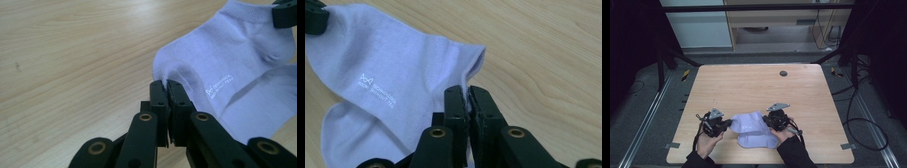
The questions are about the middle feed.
The distance from the cloth at pixel (388, 72) to the spot at (531, 98) is 13.6 cm.
From where the picture was taken, the spot at (316, 61) is about 16.0 cm away.
Of the cloth at pixel (388, 72) and the spot at (477, 20), nearest the camera position is the cloth at pixel (388, 72).
The camera's distance to the spot at (459, 76) comes out to 11.4 cm.
Measured from the camera, the spot at (555, 1) is 25.8 cm away.
